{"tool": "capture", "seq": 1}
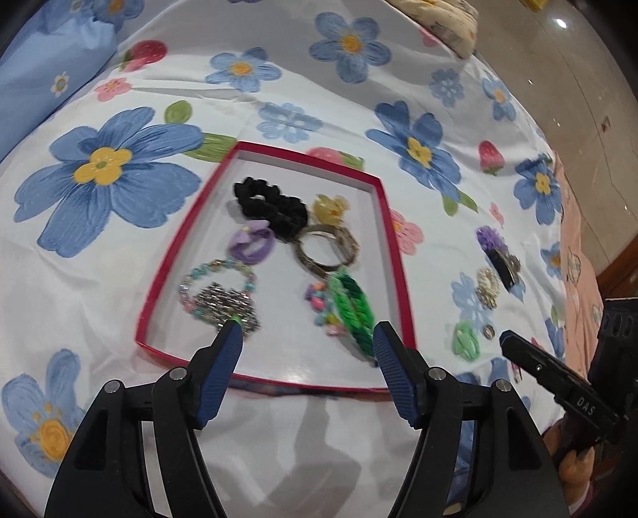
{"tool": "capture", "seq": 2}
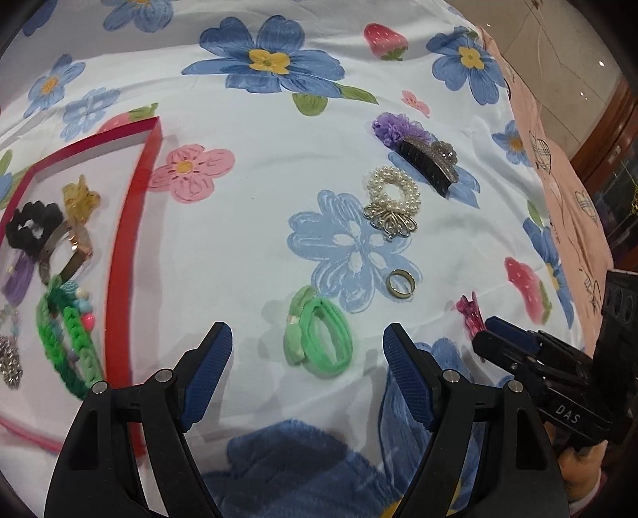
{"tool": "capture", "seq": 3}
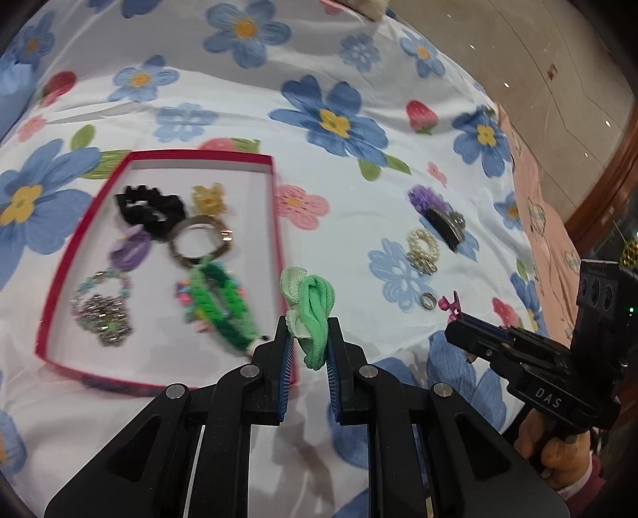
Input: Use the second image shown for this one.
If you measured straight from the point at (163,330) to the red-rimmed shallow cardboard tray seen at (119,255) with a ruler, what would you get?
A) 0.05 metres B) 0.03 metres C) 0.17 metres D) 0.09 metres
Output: A
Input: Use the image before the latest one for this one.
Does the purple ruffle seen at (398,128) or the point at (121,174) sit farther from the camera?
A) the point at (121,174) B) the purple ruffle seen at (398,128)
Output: B
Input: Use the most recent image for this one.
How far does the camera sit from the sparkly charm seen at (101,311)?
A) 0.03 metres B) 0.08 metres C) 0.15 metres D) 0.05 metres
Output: C
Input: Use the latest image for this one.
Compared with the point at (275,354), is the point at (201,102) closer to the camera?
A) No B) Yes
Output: A
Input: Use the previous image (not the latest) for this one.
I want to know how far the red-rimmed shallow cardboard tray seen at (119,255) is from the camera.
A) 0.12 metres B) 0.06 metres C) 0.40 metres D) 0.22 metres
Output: A
